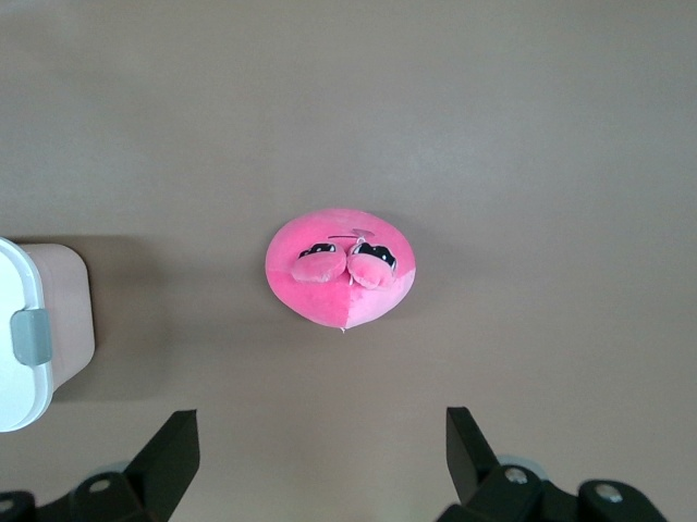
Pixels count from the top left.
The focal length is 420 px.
<question>From the camera, how far is the point at column 310, row 463? Use a full sentence.</question>
<answer>From where the picture was taken, the point at column 310, row 463 is about 664 mm away.</answer>
<question>Of the point at column 527, row 496 and the point at column 44, row 185, which is a longer way from the camera? Use a full sentence.</question>
<answer>Between the point at column 527, row 496 and the point at column 44, row 185, the more distant from the lens is the point at column 44, row 185.</answer>
<question>From the camera's point of view, is the point at column 269, row 386 more than 1000 mm away?</question>
<answer>no</answer>
<question>Which is at a greater distance from the camera, the point at column 393, row 116 or the point at column 342, row 326? Use a full sentence.</question>
<answer>Of the point at column 393, row 116 and the point at column 342, row 326, the one sitting further away is the point at column 393, row 116.</answer>
<question>How far from the point at column 393, row 116 is the point at column 527, row 496? Use a full sentence.</question>
<answer>In the real scene, the point at column 527, row 496 and the point at column 393, row 116 are separated by 557 mm, point to point.</answer>
